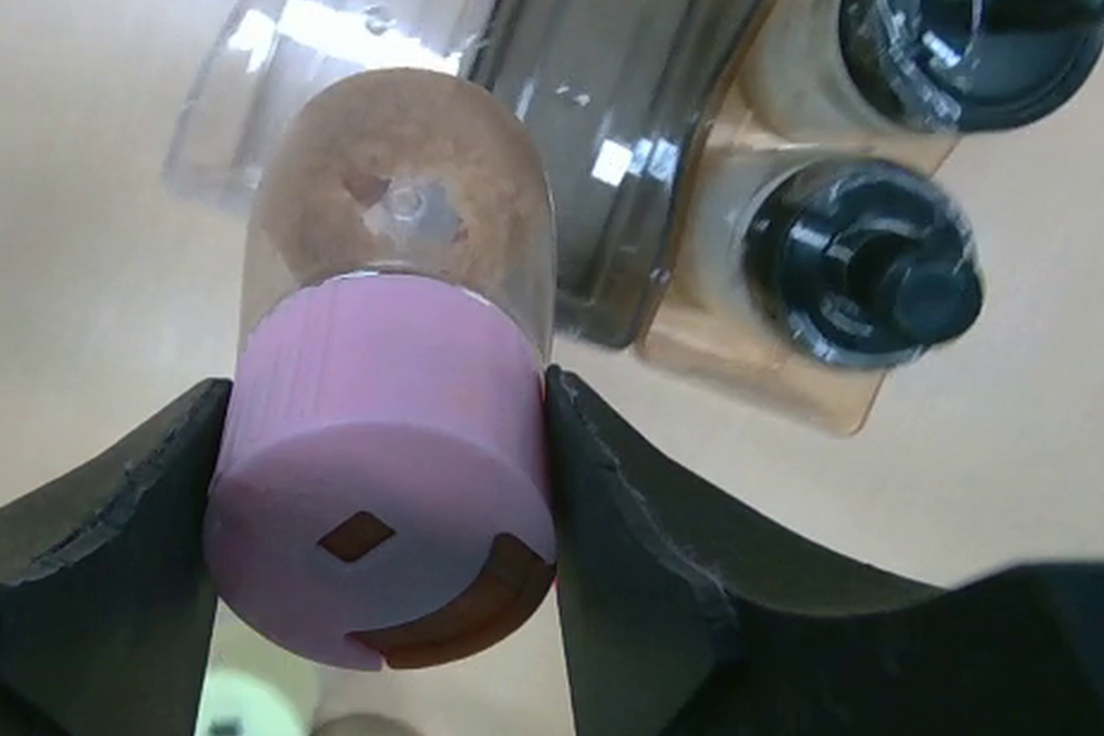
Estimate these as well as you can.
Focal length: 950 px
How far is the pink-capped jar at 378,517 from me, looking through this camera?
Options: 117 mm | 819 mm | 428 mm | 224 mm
117 mm
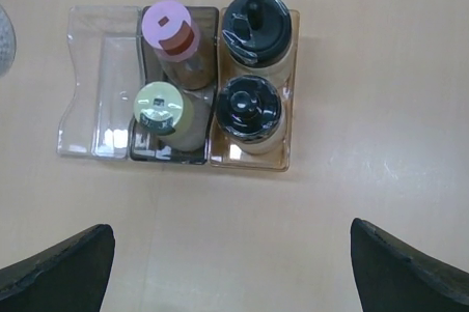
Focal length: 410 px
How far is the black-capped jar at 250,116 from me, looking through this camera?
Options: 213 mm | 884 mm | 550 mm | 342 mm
342 mm
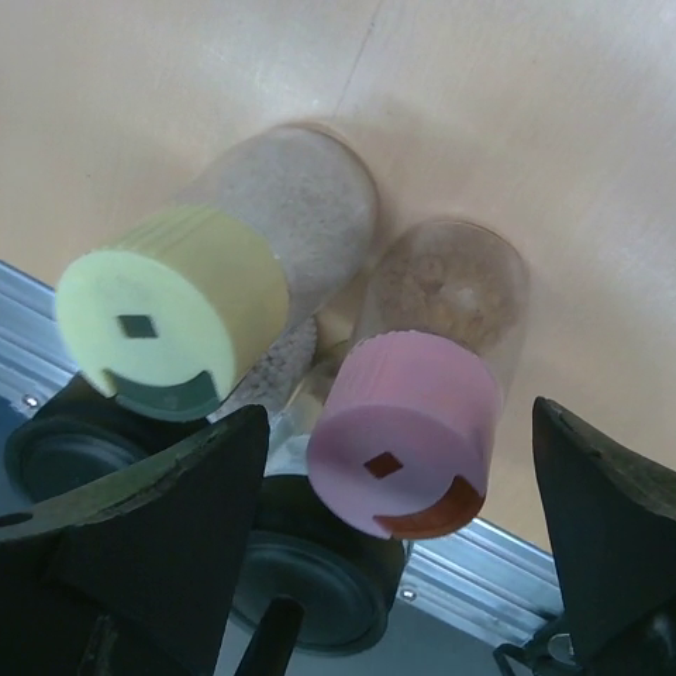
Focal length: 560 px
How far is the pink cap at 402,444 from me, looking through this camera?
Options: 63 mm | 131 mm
131 mm
